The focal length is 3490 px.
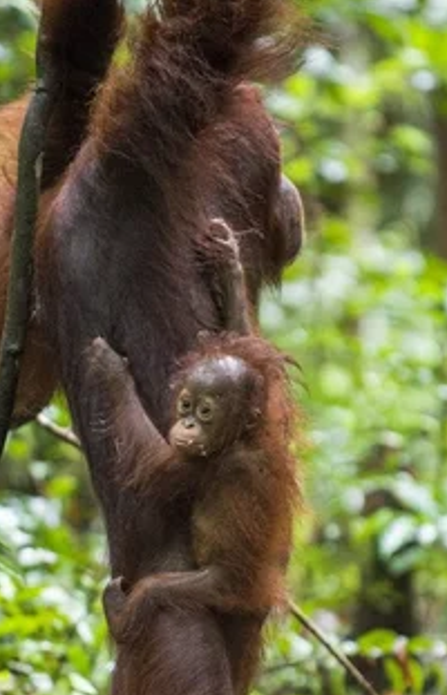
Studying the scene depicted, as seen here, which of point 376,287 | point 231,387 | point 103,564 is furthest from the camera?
point 376,287

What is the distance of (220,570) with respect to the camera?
637 centimetres

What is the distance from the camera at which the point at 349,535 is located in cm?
1316

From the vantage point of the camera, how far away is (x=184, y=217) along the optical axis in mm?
6959

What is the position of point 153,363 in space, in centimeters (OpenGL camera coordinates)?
(-14, -3, -679)

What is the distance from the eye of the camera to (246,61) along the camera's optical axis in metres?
7.11

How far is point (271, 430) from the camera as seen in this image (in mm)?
6467

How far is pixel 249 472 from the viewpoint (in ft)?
20.9

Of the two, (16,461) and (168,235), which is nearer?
(168,235)

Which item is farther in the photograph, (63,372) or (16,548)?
(16,548)

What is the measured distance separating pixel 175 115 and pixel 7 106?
1163mm

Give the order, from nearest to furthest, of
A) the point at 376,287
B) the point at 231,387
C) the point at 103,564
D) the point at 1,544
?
the point at 231,387 < the point at 1,544 < the point at 103,564 < the point at 376,287

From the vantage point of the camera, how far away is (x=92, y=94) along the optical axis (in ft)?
23.6

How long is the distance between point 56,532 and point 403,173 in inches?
526

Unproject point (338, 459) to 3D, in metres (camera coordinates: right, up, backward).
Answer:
(0.42, -0.40, -12.64)

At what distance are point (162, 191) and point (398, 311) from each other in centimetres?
713

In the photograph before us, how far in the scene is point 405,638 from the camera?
432 inches

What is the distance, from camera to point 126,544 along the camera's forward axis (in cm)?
668

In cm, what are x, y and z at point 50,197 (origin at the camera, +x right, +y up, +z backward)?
(-36, 31, -718)

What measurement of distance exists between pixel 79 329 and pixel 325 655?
15.3 feet

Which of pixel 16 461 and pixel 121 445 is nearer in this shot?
pixel 121 445

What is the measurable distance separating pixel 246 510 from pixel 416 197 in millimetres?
17958

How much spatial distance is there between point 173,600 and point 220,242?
86cm
